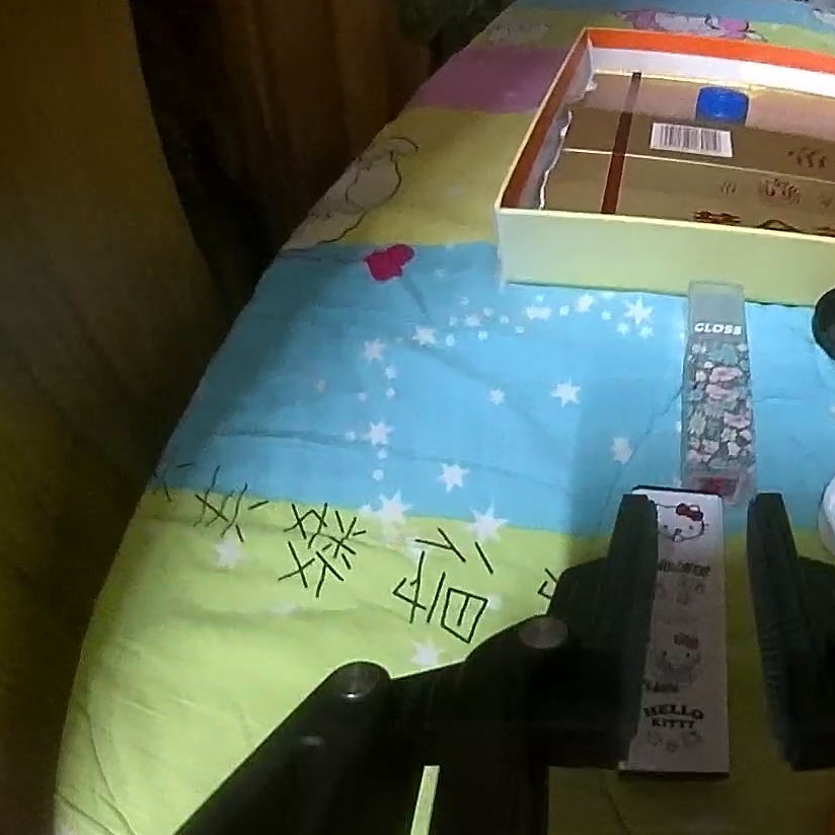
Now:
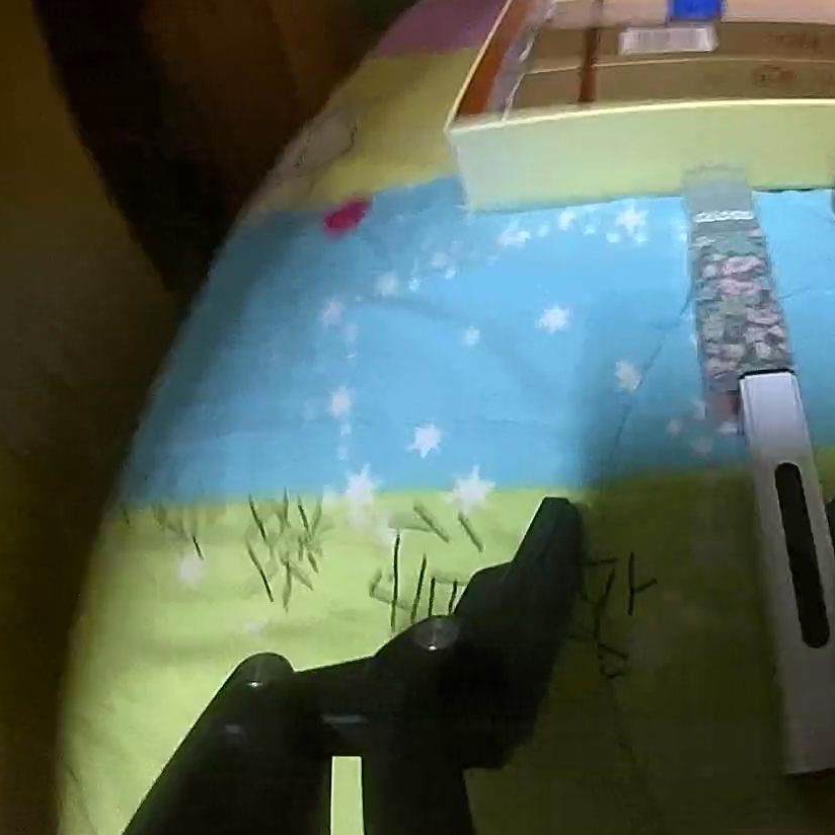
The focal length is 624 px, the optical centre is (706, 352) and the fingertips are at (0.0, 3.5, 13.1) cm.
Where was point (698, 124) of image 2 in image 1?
[706, 242]
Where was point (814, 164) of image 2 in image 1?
[799, 287]
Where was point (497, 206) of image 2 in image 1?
[526, 279]
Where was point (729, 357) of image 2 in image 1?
[705, 451]
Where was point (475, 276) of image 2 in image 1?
[503, 342]
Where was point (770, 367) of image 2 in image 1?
[737, 463]
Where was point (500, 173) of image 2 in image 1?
[532, 252]
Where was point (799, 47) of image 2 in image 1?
[807, 163]
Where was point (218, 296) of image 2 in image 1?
[265, 315]
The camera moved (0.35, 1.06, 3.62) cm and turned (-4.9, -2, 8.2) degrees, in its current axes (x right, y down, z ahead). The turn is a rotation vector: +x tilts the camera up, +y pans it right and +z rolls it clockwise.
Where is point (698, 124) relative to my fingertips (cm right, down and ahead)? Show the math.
Match in image 1: (706, 242)
Lens distortion: too large to triangulate
Estimated depth ≈ 17.6 cm
Right of the camera ≈ -0.2 cm
Down from the camera ≈ -6.8 cm
From the fingertips = (right, down, depth) - fingertips = (-0.2, -6.8, 17.6) - (0.0, 3.5, 13.1) = (-0.2, -10.3, 4.5) cm
Between the fingers? no
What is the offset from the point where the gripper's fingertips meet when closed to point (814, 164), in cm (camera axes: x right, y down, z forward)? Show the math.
Match in image 1: (799, 287)
Lens distortion: too large to triangulate
Estimated depth ≈ 19.2 cm
Right of the camera ≈ 3.5 cm
Down from the camera ≈ -6.0 cm
From the fingertips = (right, down, depth) - fingertips = (3.5, -6.0, 19.2) - (0.0, 3.5, 13.1) = (3.5, -9.5, 6.1) cm
Between the fingers? no
